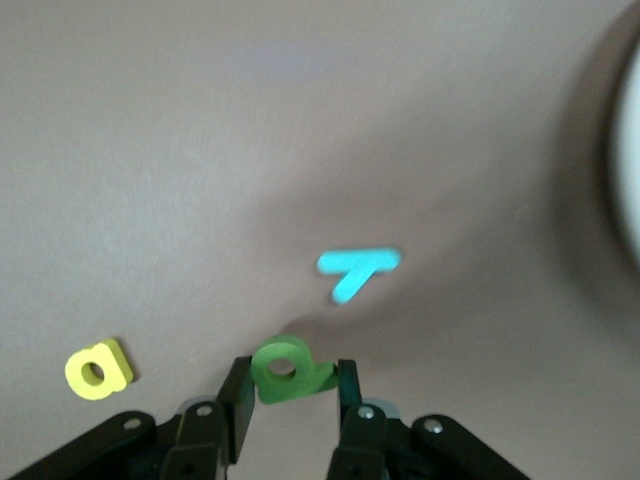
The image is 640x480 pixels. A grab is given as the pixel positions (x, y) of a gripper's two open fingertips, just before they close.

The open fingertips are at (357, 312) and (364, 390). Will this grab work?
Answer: No

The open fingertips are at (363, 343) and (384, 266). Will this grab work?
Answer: No

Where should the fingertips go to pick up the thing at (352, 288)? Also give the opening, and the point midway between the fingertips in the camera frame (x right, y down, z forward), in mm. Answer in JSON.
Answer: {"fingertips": [[311, 328], [389, 203]], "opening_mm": 68, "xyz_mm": [12, 12, 177]}

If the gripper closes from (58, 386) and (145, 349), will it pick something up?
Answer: Yes

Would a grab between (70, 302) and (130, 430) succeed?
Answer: Yes

